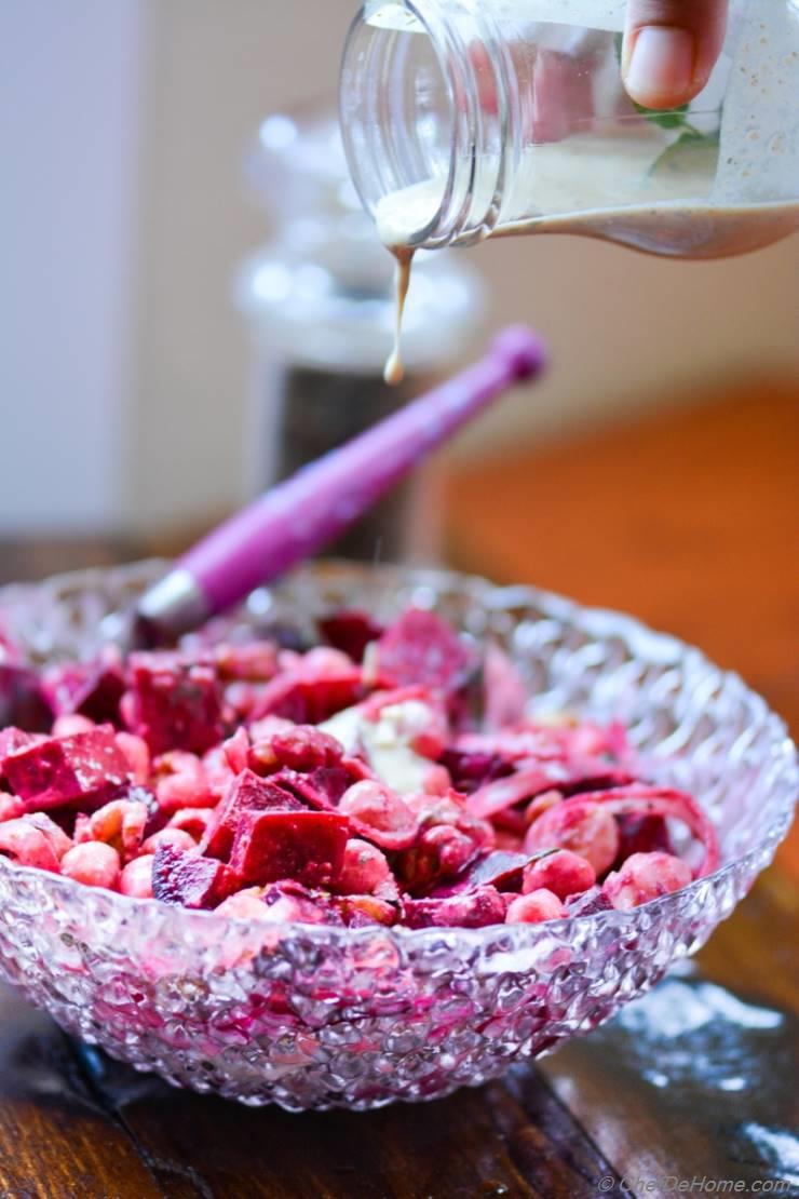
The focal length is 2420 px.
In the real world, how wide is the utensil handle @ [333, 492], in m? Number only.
0.014
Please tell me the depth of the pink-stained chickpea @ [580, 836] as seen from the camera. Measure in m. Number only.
0.386
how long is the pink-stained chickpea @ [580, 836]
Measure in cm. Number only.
1.5
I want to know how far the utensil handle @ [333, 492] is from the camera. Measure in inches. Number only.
19.0
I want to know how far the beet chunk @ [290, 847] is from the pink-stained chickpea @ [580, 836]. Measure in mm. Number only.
55
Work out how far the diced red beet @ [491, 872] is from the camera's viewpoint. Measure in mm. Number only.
370
